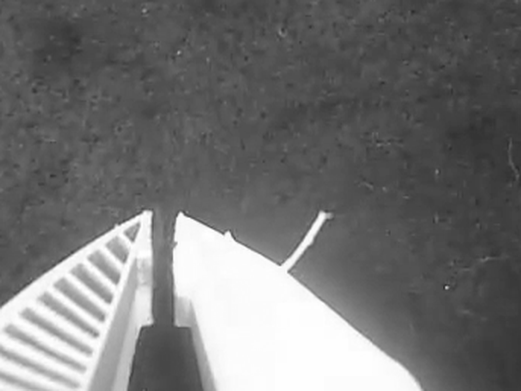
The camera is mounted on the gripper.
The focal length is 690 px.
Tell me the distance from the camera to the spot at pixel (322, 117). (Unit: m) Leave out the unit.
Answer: 0.149
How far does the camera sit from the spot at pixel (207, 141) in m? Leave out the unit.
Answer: 0.148
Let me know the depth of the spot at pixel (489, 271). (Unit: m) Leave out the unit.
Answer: 0.151
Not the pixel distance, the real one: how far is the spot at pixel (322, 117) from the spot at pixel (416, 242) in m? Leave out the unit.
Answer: 0.033
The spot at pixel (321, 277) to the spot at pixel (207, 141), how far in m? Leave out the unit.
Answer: 0.038
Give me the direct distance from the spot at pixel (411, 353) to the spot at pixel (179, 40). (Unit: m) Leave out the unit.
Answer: 0.083
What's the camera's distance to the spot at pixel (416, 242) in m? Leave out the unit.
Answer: 0.150
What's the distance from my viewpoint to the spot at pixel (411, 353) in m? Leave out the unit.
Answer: 0.151
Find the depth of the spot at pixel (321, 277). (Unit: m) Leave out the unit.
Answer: 0.149
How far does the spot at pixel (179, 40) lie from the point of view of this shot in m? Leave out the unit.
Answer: 0.148
